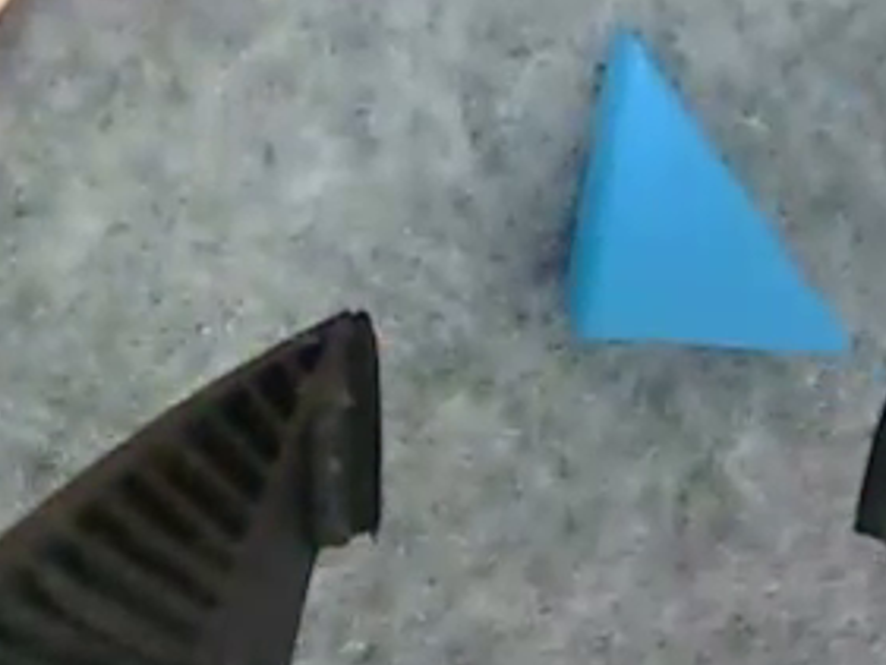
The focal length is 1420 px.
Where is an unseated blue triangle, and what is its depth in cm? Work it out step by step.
Position in the image: (679, 260)
Endpoints: (573, 306), (739, 187)
Size in the image = sqrt((739 - 573)^2 + (306 - 187)^2) = 204 px
Actual size: about 2.3 cm
Depth = focal length * actual size / size in the image = 1420 * 2.3 / 204 = 16.0 cm
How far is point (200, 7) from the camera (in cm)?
14.6
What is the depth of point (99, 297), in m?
0.153
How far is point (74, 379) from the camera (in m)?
0.155
